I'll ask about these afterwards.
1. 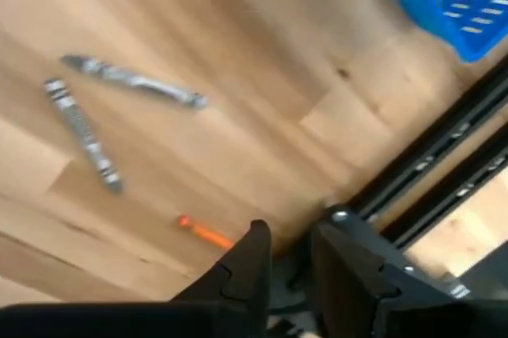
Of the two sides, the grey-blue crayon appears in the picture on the left.
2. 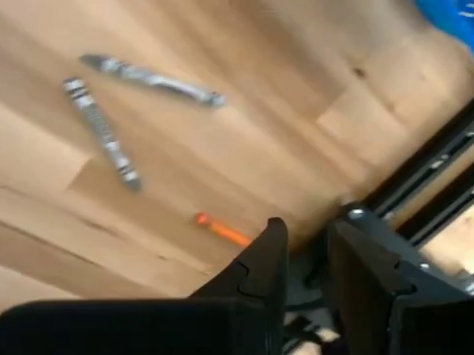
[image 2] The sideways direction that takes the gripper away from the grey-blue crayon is right.
